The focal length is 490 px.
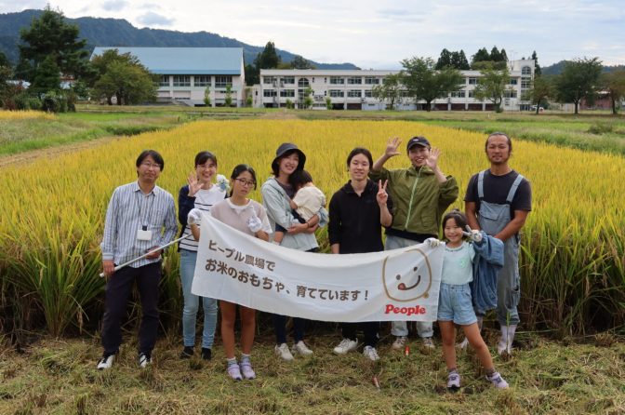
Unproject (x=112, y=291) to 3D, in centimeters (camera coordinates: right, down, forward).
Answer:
(-129, 54, 319)

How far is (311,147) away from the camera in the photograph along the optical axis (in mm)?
11039

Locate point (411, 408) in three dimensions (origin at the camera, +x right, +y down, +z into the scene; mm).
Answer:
(552, 1117, 2756)

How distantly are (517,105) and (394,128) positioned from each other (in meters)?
60.4

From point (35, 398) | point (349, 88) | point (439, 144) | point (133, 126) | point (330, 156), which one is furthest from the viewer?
point (349, 88)

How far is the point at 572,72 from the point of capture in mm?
50594

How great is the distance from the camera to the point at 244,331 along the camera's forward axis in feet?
10.5

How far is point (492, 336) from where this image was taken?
3.56 metres

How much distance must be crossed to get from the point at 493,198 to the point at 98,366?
2.78m

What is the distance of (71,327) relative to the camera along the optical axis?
3631 mm

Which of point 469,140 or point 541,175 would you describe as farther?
point 469,140

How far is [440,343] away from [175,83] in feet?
233

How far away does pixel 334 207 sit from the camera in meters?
3.45

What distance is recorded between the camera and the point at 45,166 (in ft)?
26.4

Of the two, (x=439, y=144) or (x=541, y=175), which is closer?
(x=541, y=175)

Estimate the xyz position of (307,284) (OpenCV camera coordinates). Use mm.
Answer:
(-32, 485, 3127)

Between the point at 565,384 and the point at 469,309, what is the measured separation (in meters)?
0.72

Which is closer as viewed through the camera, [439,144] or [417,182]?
[417,182]

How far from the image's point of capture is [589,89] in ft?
164

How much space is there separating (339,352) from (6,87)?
114ft

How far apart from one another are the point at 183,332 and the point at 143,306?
0.32 m

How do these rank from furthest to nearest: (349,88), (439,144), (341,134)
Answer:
1. (349,88)
2. (341,134)
3. (439,144)

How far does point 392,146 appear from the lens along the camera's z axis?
364 centimetres
